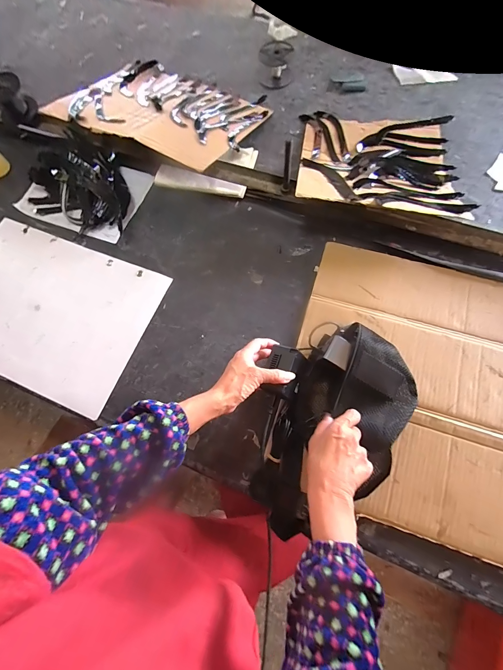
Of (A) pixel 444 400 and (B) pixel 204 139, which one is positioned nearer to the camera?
(A) pixel 444 400

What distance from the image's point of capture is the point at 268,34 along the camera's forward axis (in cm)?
92.8

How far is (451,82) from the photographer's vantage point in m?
0.837

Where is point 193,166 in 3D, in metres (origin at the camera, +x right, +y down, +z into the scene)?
(-0.124, -0.359, 0.642)

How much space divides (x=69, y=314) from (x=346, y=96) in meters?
0.912

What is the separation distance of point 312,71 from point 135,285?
80.0 cm

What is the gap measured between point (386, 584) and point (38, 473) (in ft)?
4.458

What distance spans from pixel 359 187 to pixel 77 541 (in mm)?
733

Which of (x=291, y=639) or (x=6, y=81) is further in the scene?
(x=6, y=81)

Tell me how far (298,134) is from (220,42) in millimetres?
482

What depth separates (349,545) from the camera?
1.065 ft

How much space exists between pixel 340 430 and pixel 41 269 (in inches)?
28.59

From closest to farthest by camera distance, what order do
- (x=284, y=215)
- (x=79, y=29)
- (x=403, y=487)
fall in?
1. (x=403, y=487)
2. (x=284, y=215)
3. (x=79, y=29)

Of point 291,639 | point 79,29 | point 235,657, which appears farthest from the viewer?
point 79,29

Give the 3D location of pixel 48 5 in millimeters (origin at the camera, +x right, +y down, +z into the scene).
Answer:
(-715, -1160, 1059)

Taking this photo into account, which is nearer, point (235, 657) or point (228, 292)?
point (235, 657)

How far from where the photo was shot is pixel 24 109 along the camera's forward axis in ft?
2.491

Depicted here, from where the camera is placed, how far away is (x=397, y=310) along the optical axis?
1.923ft

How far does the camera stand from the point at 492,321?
1.876ft

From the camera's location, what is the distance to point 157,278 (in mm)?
660

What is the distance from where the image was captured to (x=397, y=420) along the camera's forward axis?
448 millimetres

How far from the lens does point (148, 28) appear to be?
0.976 metres

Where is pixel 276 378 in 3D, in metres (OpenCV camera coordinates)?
(0.037, 0.063, 0.443)
